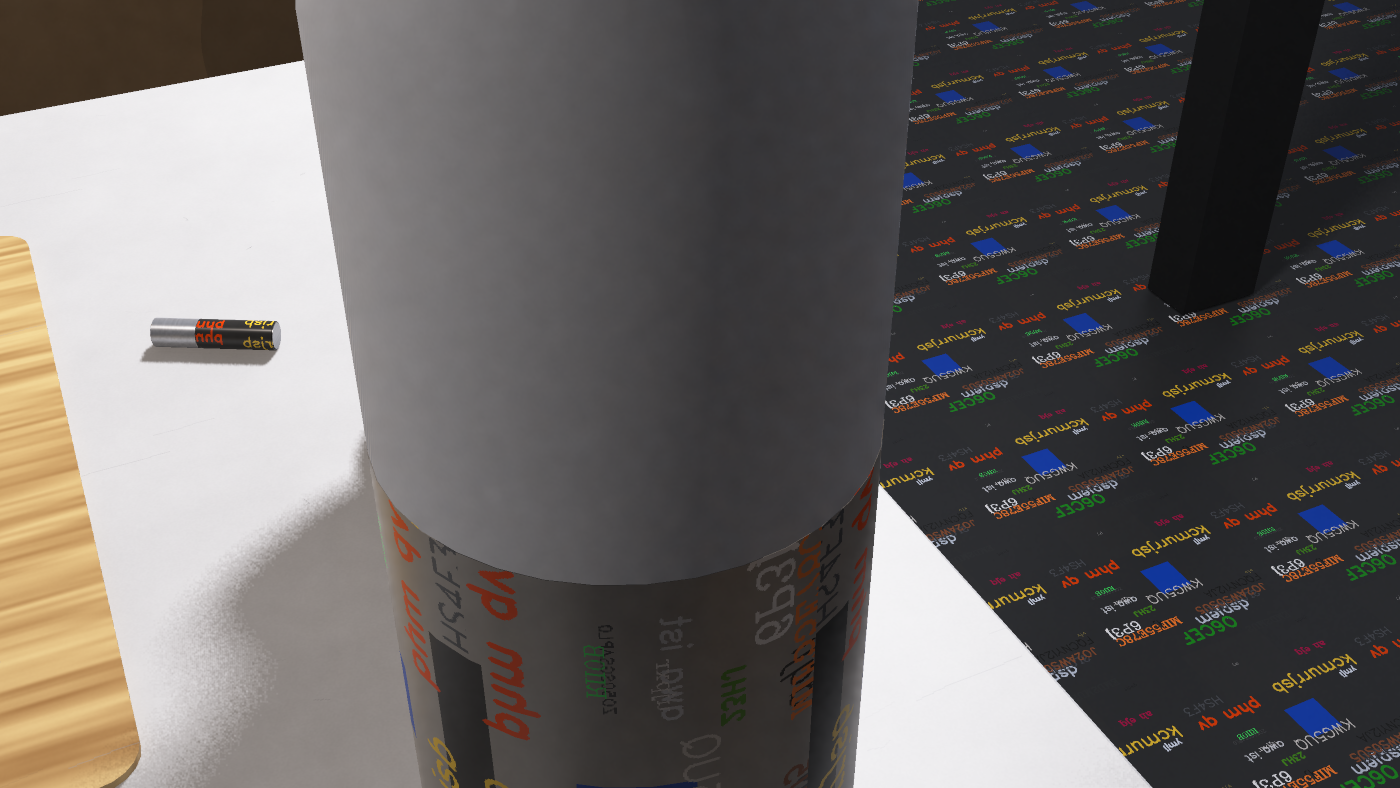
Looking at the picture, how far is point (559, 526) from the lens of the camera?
22.7cm

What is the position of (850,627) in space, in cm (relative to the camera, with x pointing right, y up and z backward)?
(2.6, -4.0, -27.0)

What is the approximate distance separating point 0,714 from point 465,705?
21.5 centimetres

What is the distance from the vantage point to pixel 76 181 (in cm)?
65.9

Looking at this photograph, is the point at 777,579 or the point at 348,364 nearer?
the point at 777,579

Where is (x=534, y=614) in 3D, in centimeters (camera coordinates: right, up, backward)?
(-2.5, -3.4, -23.9)

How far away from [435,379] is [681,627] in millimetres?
55

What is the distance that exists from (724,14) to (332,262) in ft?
1.448

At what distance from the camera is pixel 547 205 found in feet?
0.642

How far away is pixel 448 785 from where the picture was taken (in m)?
0.282

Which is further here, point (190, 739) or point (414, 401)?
point (190, 739)

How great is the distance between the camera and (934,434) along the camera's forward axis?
197.1 cm

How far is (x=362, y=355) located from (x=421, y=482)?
21 mm

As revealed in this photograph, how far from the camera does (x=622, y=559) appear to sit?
23.0 centimetres

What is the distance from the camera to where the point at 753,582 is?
240mm

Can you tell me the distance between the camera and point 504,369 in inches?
8.37

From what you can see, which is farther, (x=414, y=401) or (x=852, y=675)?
(x=852, y=675)

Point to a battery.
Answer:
[215, 333]
